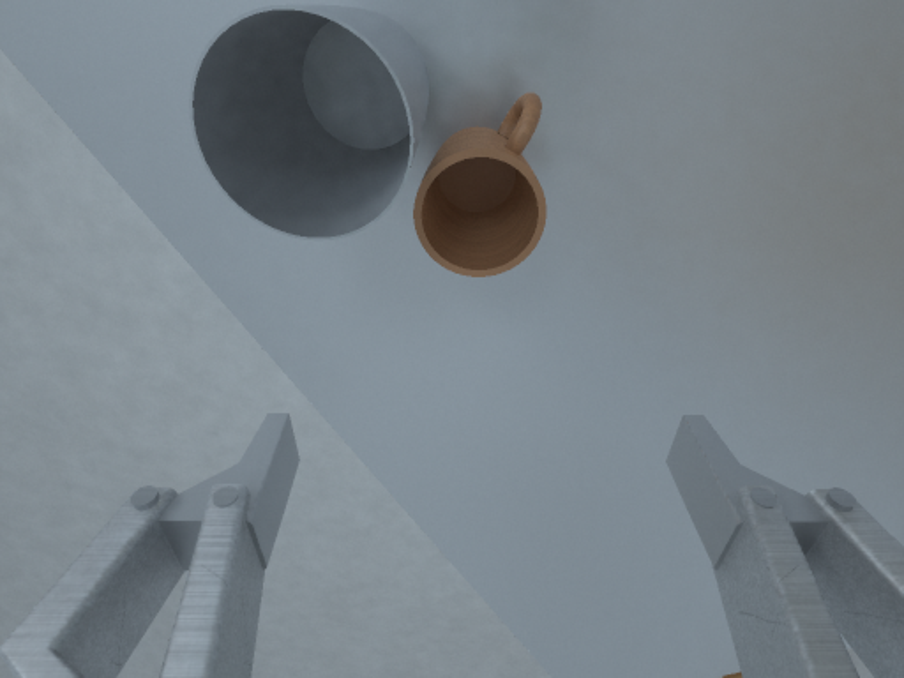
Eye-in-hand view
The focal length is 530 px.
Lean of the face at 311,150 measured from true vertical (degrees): 2
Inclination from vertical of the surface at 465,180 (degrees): 90
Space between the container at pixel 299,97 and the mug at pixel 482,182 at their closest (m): 0.011
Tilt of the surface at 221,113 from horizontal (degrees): 90
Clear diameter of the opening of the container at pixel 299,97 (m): 0.083
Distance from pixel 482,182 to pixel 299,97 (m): 0.126
